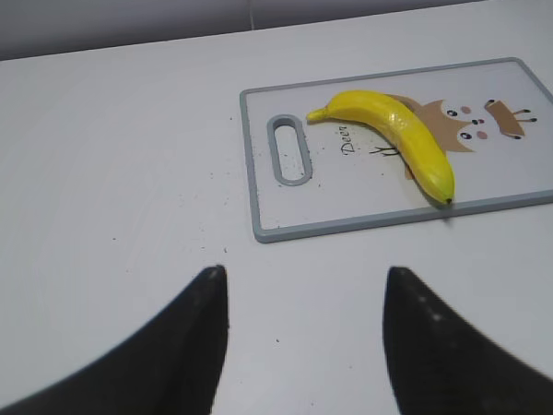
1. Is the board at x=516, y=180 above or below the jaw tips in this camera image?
In the camera image, the board at x=516, y=180 is above the jaw tips.
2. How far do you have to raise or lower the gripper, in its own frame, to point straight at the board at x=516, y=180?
It's 94 mm down.
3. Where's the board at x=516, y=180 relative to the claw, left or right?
I'd say right.
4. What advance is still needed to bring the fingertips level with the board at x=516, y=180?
329 mm along the approach axis.
